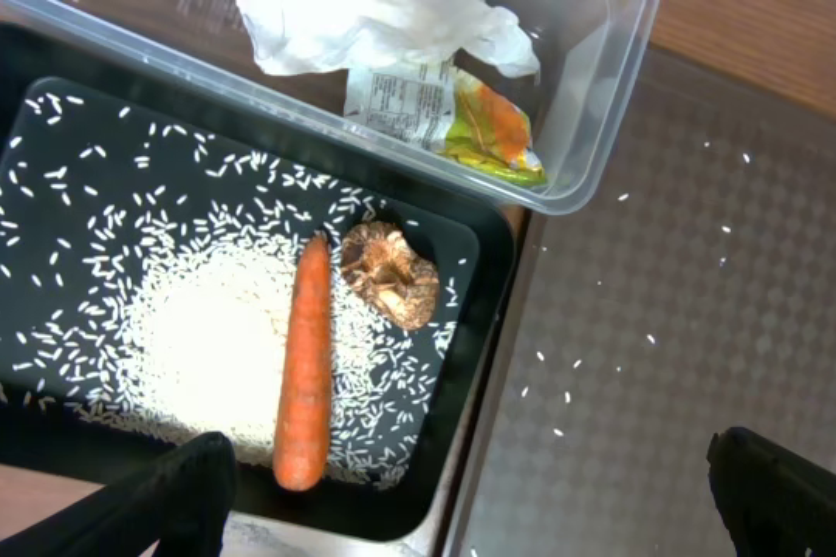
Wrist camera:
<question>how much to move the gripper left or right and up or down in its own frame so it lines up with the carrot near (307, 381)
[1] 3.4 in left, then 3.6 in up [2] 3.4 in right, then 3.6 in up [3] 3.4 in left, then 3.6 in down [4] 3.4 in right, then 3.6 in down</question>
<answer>3</answer>
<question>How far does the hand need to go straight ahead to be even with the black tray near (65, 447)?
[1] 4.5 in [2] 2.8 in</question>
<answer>1</answer>
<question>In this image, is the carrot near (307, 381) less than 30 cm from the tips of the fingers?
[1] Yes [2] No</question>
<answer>1</answer>
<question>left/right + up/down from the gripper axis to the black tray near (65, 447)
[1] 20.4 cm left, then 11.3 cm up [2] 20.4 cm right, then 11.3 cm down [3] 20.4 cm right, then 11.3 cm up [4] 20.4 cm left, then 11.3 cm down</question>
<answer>4</answer>
